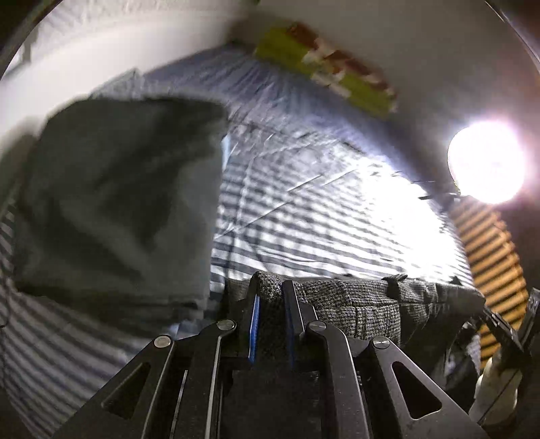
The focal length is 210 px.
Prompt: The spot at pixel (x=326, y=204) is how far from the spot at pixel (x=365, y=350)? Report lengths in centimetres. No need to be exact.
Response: 35 centimetres

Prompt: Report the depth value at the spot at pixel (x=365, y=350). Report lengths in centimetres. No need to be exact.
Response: 6 centimetres

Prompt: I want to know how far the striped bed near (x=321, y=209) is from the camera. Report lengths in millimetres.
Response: 379 millimetres

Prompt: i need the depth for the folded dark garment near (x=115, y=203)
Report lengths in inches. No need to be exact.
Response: 6 inches

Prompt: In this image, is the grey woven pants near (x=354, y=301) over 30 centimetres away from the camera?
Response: nope

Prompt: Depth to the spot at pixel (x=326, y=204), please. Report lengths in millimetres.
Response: 394 millimetres

